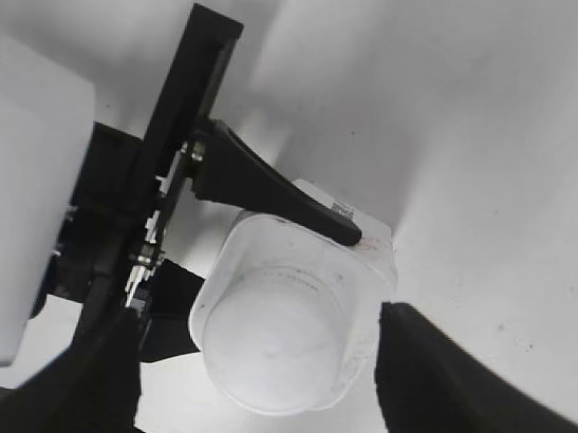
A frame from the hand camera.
(1) Along the gripper's pointing direction, would the bottle located at (357,255) lie beyond a 3 cm advance?
Solution: Yes.
(2) How far do the arm's fingertips sit from the cap located at (273,342)? In cm, please.
Solution: 1.8 cm.
(3) Is the arm lined up on the bottle located at (357,255), give or take 2 cm?
Solution: No.
